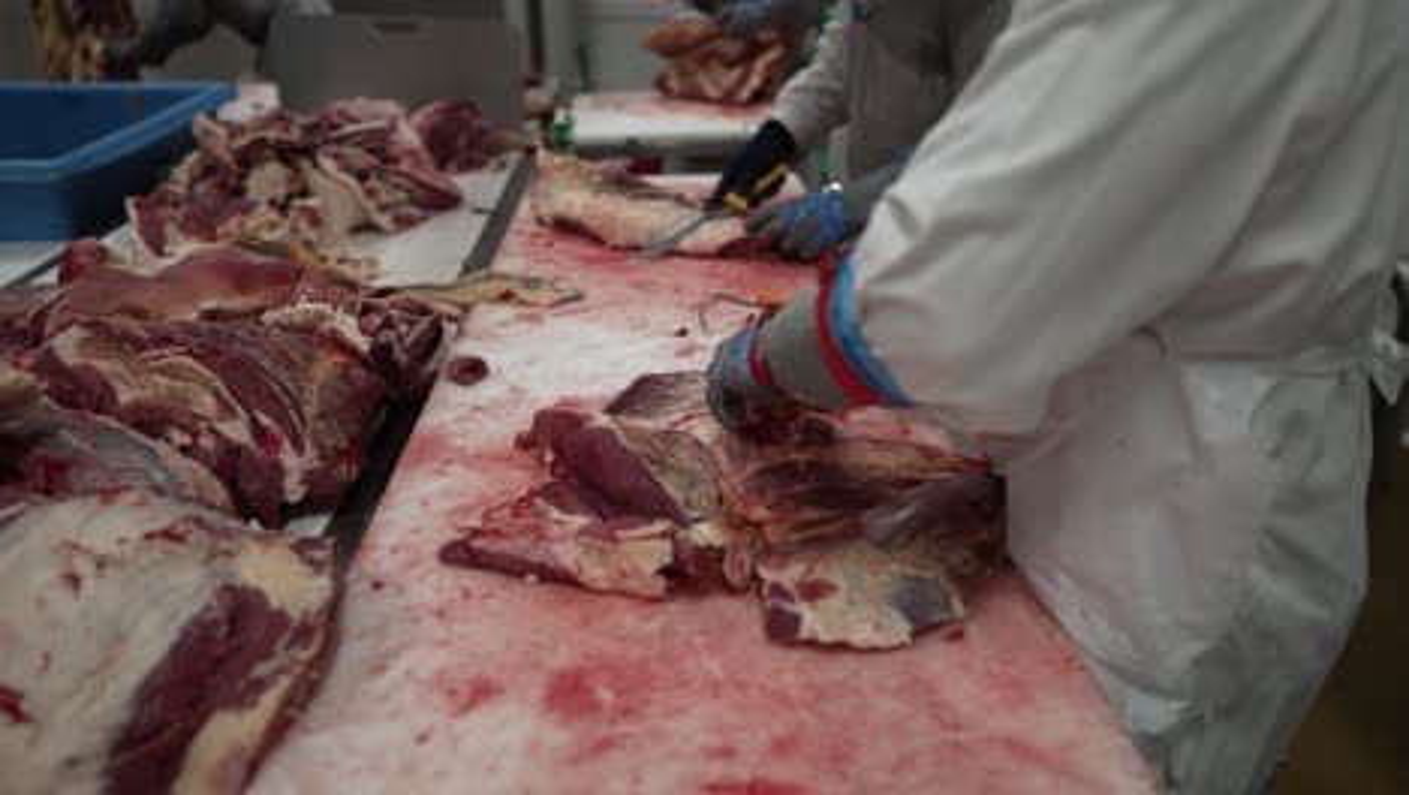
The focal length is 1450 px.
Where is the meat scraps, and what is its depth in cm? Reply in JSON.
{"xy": [748, 513], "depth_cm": 139.4}
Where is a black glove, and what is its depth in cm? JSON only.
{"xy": [757, 164], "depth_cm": 222.0}
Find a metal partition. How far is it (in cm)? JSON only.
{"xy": [398, 61], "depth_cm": 263.2}
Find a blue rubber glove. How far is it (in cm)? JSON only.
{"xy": [808, 224], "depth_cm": 201.0}
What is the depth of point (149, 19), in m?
3.419
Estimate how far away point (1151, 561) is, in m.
1.297
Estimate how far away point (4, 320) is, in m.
1.613
